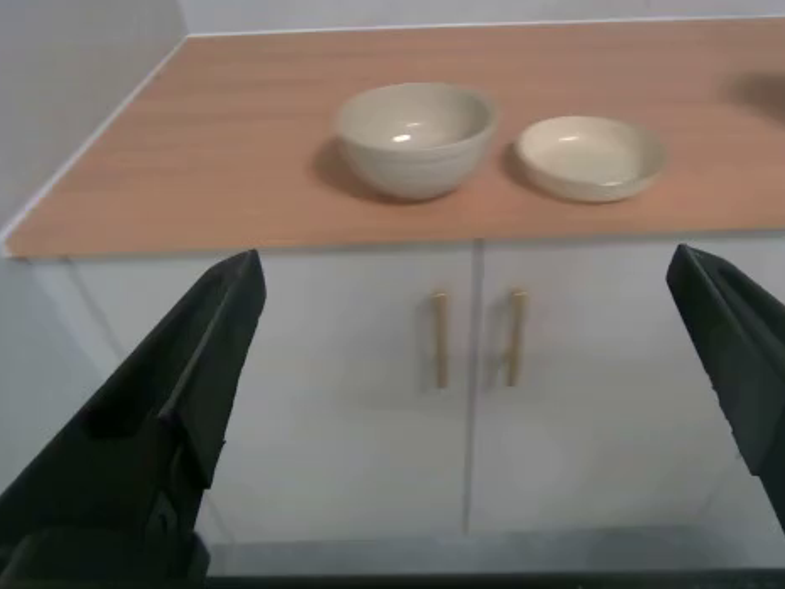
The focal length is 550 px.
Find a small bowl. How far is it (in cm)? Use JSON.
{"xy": [414, 125], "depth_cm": 56.7}
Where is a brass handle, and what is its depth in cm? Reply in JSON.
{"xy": [519, 296], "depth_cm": 56.5}
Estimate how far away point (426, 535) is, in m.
1.055
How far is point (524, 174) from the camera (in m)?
0.561
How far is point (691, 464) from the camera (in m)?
0.849
